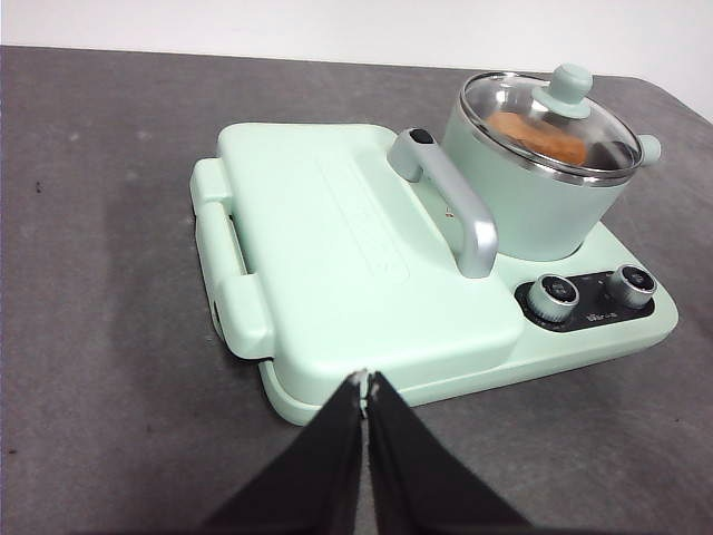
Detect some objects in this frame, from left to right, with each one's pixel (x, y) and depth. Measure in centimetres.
- mint green electric grill: [323, 262], 32.5 cm
- mint green cooking pot: [547, 161], 36.4 cm
- glass pot lid: [554, 124], 41.0 cm

